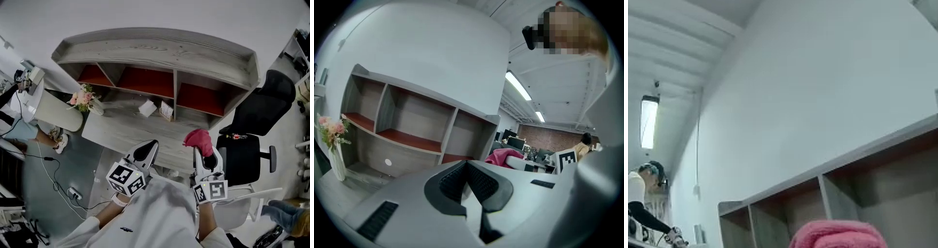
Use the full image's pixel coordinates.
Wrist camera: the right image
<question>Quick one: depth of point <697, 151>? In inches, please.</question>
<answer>72.1 in</answer>
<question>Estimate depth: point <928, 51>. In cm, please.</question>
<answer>32.7 cm</answer>
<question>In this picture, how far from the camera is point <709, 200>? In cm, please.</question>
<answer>126.7 cm</answer>
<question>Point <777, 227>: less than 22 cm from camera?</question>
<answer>no</answer>
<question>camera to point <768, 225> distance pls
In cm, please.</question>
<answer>50.8 cm</answer>
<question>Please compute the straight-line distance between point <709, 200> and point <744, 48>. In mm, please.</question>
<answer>1166 mm</answer>
